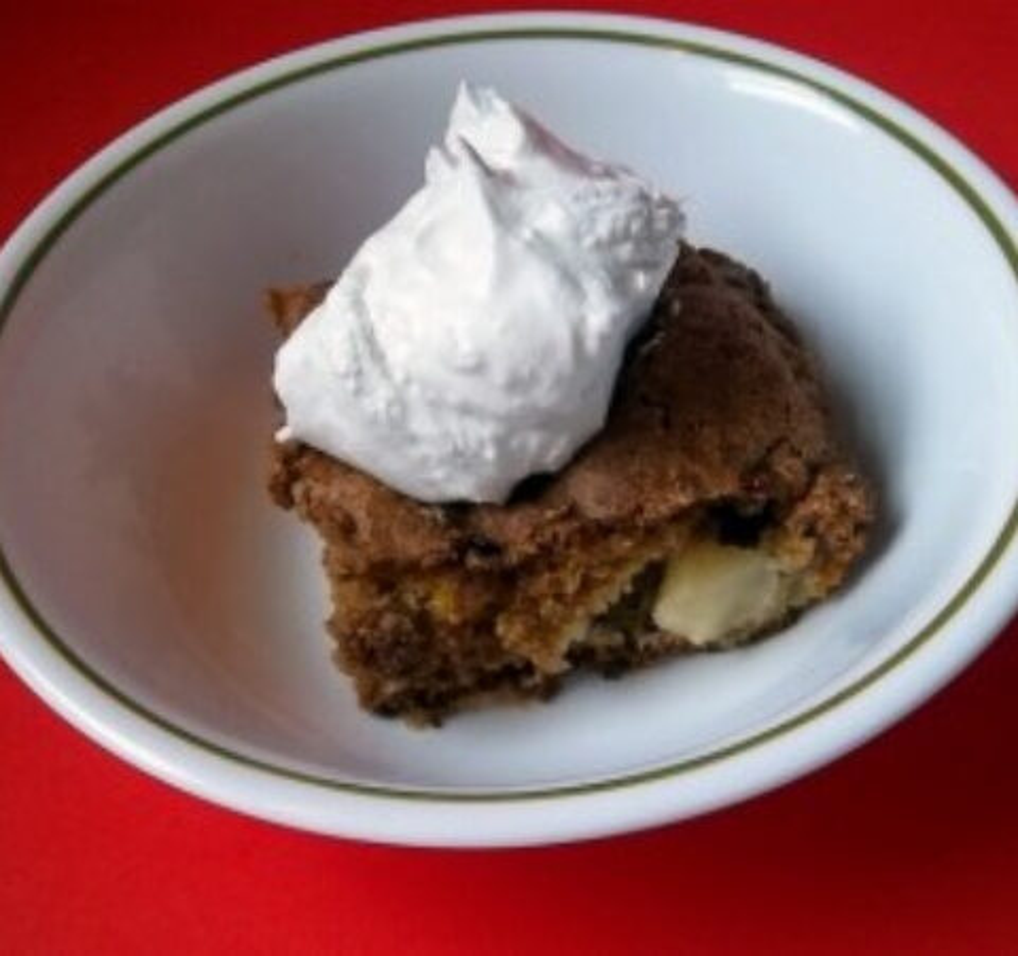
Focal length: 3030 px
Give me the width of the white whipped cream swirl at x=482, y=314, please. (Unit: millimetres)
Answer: Probably around 55 millimetres.
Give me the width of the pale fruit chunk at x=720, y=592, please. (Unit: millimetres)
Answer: Probably around 20 millimetres.
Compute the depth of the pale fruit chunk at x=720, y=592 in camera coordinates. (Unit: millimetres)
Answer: 447 millimetres, roughly.
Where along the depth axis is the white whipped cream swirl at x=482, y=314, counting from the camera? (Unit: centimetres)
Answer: About 41.8 centimetres.
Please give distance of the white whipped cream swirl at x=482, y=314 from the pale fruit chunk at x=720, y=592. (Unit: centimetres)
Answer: ~6.0 centimetres
